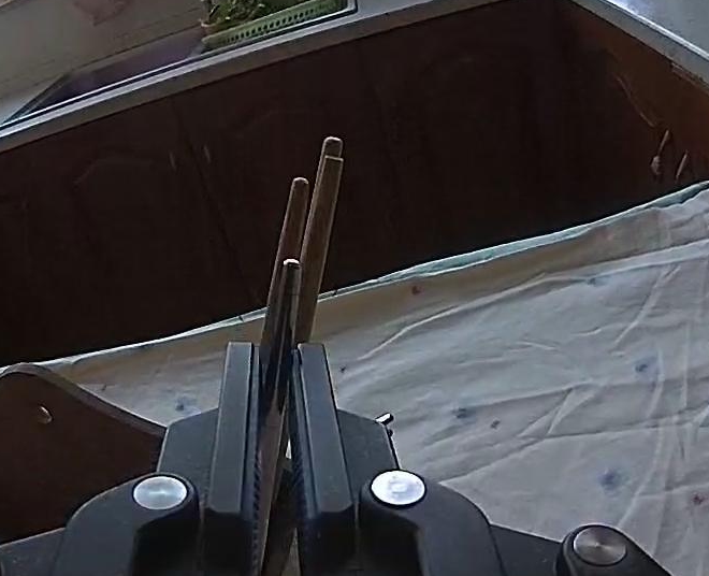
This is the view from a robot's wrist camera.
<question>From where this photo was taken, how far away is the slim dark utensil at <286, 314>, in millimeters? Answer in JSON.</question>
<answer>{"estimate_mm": 136}</answer>
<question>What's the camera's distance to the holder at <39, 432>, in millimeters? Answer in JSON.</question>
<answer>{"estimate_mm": 183}</answer>
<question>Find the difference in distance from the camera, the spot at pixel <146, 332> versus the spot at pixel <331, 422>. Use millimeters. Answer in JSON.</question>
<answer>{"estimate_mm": 1319}</answer>
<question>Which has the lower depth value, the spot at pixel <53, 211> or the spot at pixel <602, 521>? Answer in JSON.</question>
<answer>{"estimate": "spot at pixel <602, 521>"}</answer>
